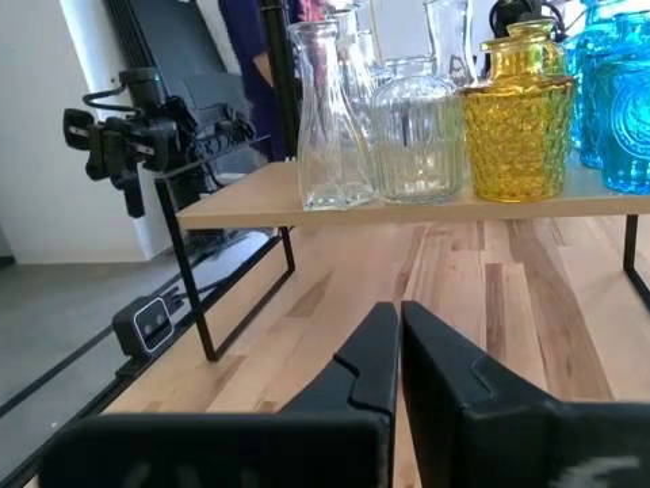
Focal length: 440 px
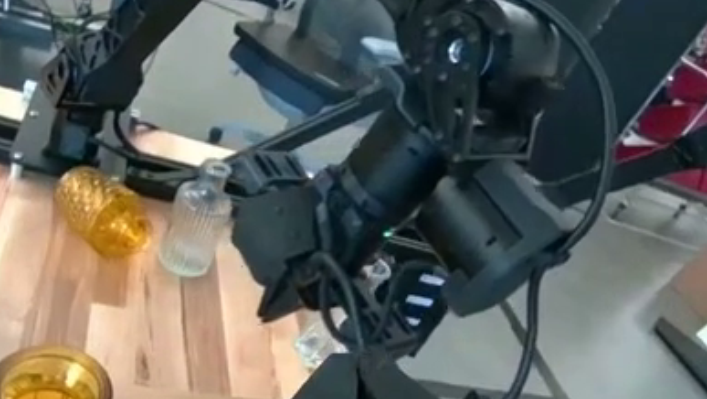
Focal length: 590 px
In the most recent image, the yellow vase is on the left.
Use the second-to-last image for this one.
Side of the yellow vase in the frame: right.
